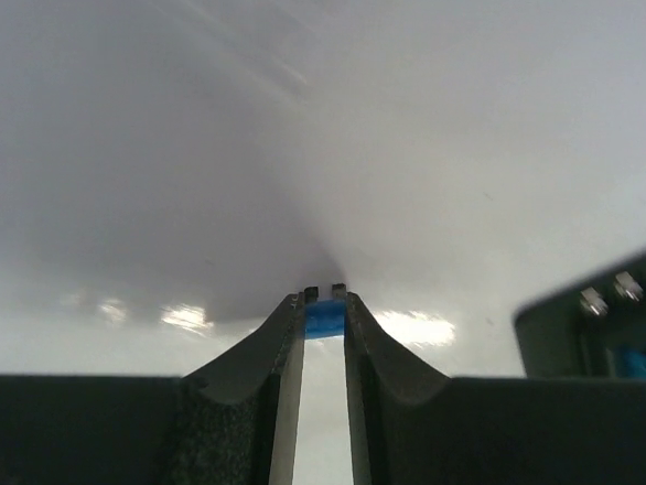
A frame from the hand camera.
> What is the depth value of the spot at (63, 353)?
14.5 cm, roughly.
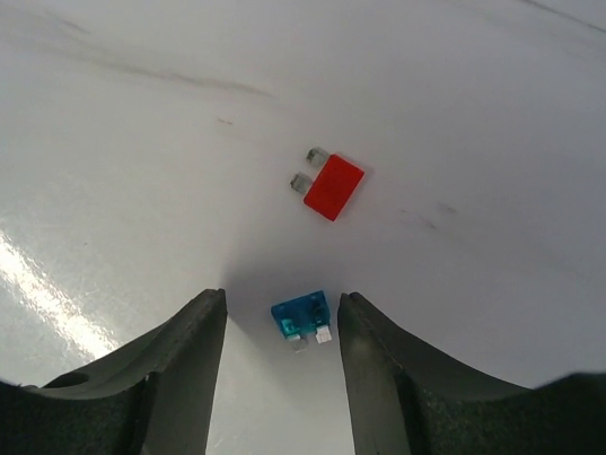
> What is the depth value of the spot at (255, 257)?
15.1 cm, roughly.
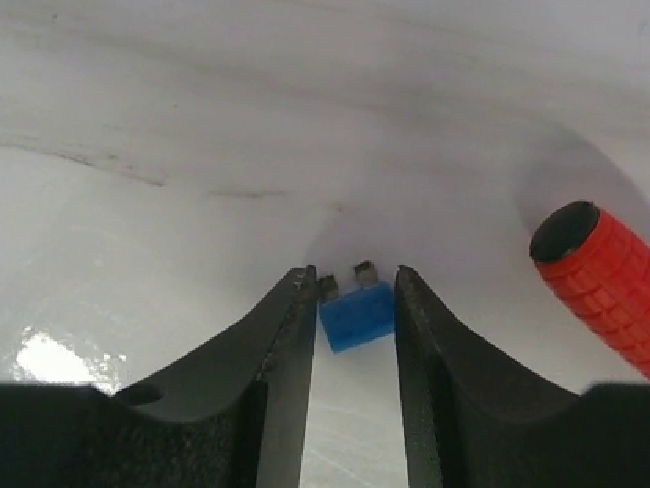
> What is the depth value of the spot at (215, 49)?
14.3 cm, roughly.
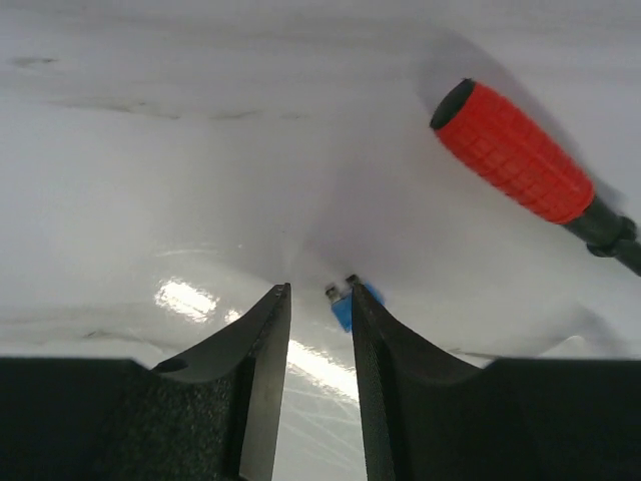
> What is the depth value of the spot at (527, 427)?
3.1 cm, roughly.
